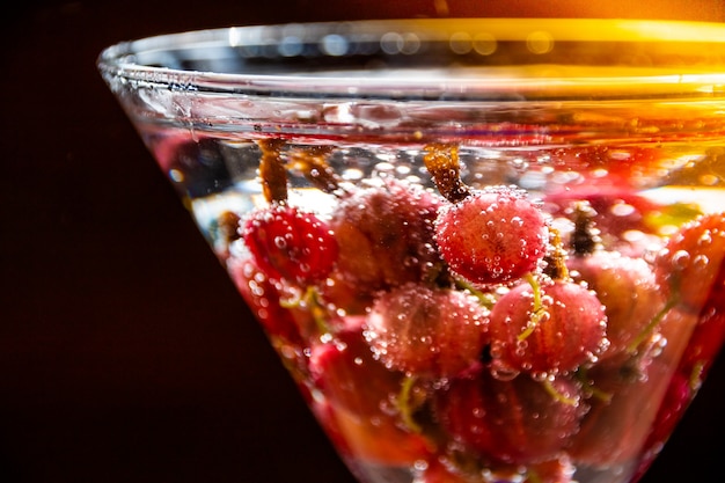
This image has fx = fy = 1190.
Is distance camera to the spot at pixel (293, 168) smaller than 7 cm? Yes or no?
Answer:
No.
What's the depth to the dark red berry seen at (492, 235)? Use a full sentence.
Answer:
The camera is separated from the dark red berry seen at (492, 235) by 14.4 cm.
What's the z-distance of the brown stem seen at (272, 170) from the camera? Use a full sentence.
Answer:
The brown stem seen at (272, 170) lies at roughly 15.7 cm from the camera.
